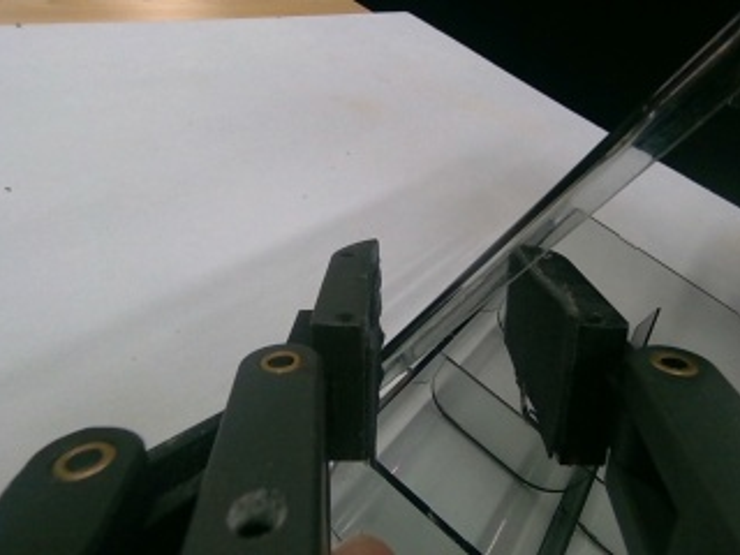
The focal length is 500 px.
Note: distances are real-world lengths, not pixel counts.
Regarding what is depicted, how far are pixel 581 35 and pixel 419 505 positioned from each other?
2.175ft

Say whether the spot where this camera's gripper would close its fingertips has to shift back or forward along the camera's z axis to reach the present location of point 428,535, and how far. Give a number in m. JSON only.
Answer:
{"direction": "forward", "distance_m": 0.041}

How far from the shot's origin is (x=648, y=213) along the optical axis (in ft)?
1.247

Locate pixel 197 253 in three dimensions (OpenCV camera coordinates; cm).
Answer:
(-7.1, -1.0, 21.1)

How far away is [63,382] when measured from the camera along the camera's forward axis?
155 mm

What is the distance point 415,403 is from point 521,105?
0.374 meters

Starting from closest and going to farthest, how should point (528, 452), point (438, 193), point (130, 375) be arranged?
point (130, 375) < point (528, 452) < point (438, 193)

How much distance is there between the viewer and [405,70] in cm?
44.0

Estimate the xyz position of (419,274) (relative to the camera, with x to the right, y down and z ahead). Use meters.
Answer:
(0.024, -0.002, 0.244)

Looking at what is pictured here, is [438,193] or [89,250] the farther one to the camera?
[438,193]

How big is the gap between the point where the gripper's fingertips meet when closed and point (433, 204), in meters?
0.189

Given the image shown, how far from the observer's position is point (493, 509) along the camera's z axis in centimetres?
16.4

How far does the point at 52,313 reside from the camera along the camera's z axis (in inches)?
6.73

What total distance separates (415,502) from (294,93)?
0.275 meters

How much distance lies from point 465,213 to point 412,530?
192 mm

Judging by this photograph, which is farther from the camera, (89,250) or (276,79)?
(276,79)

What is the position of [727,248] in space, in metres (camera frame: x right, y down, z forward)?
(0.280, -0.023, 0.378)

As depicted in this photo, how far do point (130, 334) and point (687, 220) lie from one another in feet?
1.343

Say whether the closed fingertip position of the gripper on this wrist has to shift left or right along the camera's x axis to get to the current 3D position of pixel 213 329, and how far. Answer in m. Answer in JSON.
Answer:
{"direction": "left", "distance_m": 0.072}

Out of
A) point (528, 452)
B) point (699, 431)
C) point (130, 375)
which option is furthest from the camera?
point (528, 452)

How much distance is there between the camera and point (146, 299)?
18.6 cm

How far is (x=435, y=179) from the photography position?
0.318 metres

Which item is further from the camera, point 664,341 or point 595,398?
point 664,341

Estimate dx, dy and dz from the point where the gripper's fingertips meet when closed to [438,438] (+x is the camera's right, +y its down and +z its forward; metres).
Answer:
(0.009, 0.056, 0.068)

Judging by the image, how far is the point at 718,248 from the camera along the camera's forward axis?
0.372 m

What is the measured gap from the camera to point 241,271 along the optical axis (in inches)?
8.28

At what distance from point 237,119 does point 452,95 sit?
210 mm
